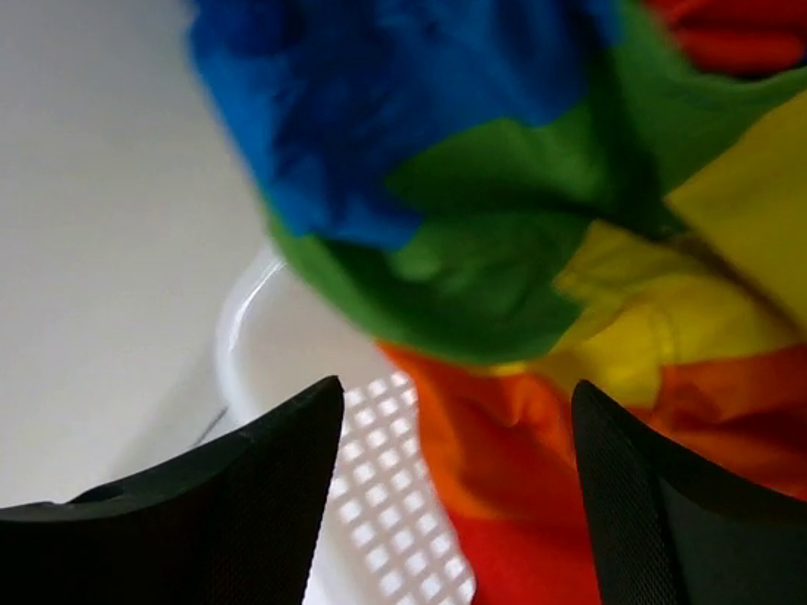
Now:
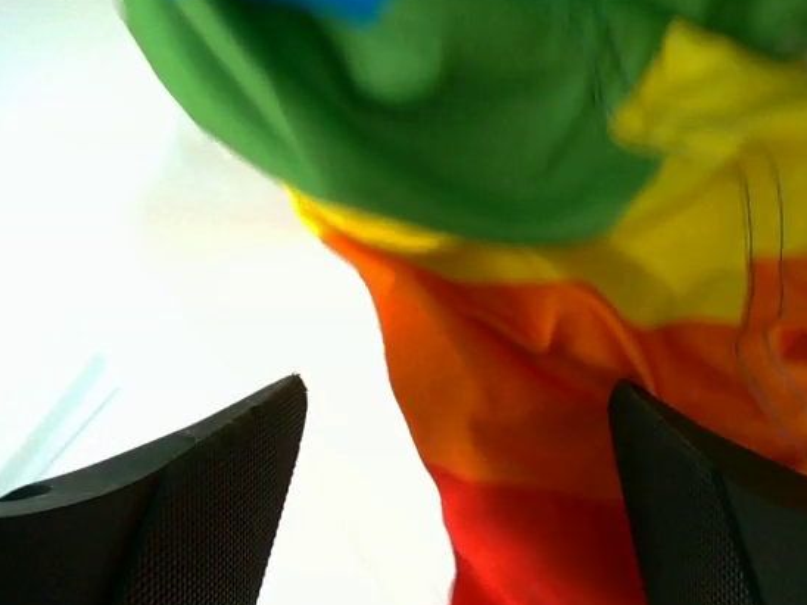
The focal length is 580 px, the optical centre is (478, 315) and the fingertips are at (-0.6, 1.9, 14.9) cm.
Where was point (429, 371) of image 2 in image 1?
[445, 444]
